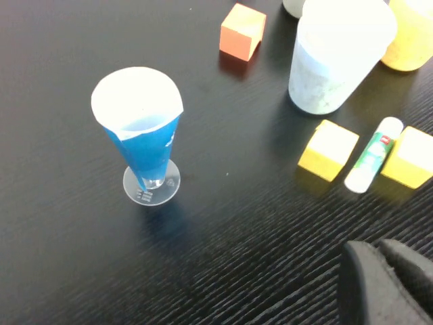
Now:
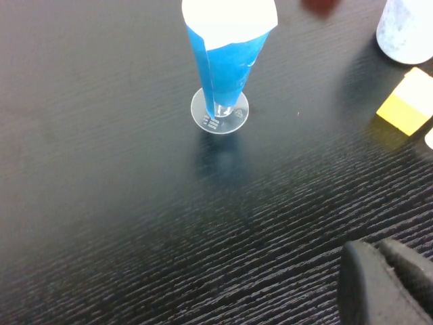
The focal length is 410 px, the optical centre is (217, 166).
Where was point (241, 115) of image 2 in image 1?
[173, 184]
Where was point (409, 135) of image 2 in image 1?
[330, 180]
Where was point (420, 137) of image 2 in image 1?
[341, 182]
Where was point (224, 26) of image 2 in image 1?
[133, 118]
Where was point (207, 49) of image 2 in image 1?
[122, 140]
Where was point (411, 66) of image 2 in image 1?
[322, 118]
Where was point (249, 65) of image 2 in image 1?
[166, 145]
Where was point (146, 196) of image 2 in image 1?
[85, 280]
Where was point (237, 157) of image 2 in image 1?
[174, 226]
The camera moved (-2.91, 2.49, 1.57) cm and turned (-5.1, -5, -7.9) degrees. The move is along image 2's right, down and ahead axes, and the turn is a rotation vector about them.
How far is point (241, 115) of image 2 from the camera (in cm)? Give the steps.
Same point in image 1: (173, 184)
Lens distortion: small
Corrected for the turn = (173, 184) rotated by (5.1, 5, 7.9) degrees = (209, 144)
Parallax in x = 209 - 241 = -32 px
Pixels from centre = 209 - 217 = -8 px
Depth = (focal length * move right - pixels from centre * move ahead) / parallax = (410 * (-2.91) - (-8) * 1.57) / (-32) = (-1193.1 - (-12.56)) / (-32) = -1180.54 / (-32) = 36.9 cm
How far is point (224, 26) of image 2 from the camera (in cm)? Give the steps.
Same point in image 1: (133, 118)
Lens distortion: small
Corrected for the turn = (133, 118) rotated by (5.1, 5, 7.9) degrees = (179, 73)
Parallax in y = 73 - 26 = 47 px
Pixels from centre = 73 - 166 = -93 px
Depth = (focal length * move down - pixels from centre * move ahead) / parallax = (410 * 2.49 - (-93) * 1.57) / 47 = (1020.9 - (-146.01)) / 47 = 1166.91 / 47 = 24.8 cm
